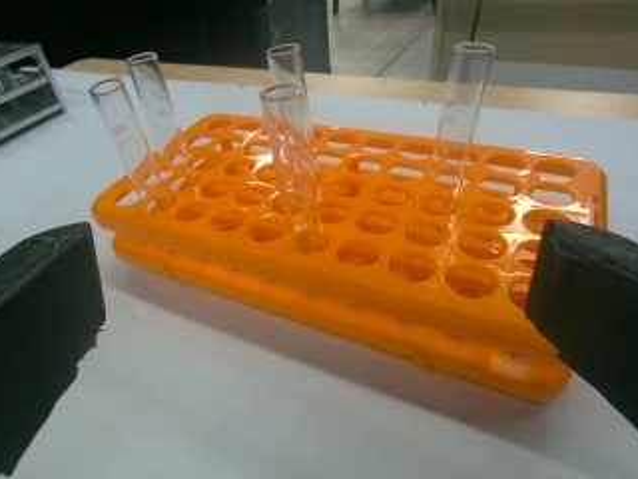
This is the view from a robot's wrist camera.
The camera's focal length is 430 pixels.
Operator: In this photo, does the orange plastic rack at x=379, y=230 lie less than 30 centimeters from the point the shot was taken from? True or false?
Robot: true
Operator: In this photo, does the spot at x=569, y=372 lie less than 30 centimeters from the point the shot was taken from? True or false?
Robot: true
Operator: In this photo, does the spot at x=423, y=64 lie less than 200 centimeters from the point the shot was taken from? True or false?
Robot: false
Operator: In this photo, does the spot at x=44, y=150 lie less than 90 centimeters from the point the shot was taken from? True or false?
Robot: true
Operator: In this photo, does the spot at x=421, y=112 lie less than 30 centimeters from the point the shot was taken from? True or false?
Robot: false
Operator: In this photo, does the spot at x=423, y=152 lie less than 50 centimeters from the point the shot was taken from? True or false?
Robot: true
